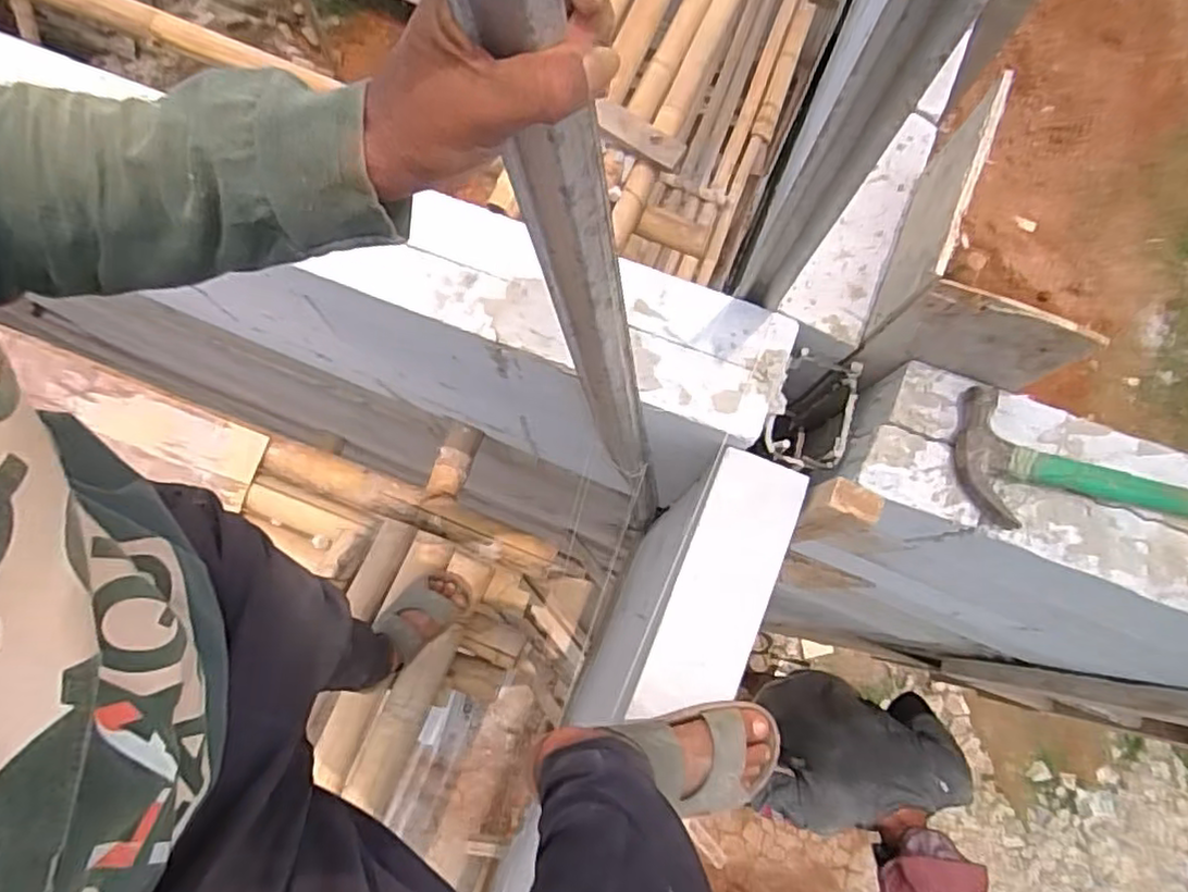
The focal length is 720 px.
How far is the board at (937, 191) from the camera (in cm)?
72.4
